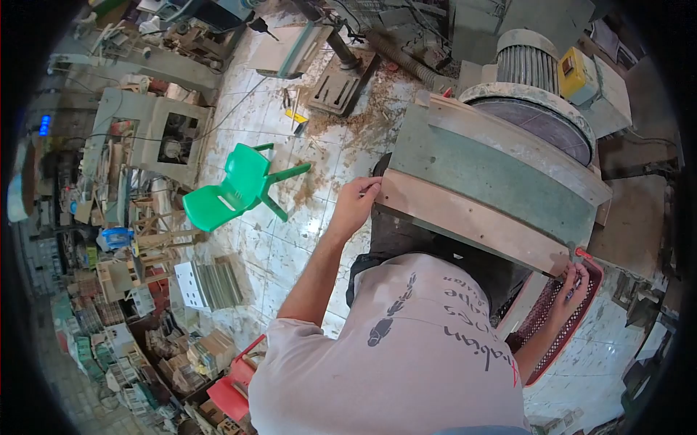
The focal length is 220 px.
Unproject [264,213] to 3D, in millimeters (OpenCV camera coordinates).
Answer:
(-529, -55, 1313)

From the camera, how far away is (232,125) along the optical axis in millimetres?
1377

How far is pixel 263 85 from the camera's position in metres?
1.26

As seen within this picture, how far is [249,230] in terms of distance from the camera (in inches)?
53.69

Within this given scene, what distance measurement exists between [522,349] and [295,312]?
45.3cm

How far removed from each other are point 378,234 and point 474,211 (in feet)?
0.91

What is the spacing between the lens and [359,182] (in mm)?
391

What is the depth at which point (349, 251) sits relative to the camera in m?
1.13

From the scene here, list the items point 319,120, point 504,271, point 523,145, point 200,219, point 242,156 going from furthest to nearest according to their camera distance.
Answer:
1. point 319,120
2. point 242,156
3. point 200,219
4. point 504,271
5. point 523,145

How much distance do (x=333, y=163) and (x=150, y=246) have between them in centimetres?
167.0

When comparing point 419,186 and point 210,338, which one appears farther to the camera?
point 210,338

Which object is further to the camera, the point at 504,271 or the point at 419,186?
the point at 504,271

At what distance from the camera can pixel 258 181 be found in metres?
0.94

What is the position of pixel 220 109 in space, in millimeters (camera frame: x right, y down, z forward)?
(-1059, -922, 1427)

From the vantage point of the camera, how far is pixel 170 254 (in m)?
1.75

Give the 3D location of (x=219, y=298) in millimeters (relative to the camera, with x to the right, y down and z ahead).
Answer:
(-862, 505, 1235)

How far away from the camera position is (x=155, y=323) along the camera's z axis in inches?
74.66

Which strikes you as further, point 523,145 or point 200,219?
point 200,219

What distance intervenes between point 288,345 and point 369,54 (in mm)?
1290

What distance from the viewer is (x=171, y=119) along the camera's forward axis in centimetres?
133.4

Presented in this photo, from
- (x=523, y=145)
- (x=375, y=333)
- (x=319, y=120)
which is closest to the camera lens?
(x=375, y=333)

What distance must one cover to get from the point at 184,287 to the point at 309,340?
4.912 feet

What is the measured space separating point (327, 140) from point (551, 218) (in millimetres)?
1061
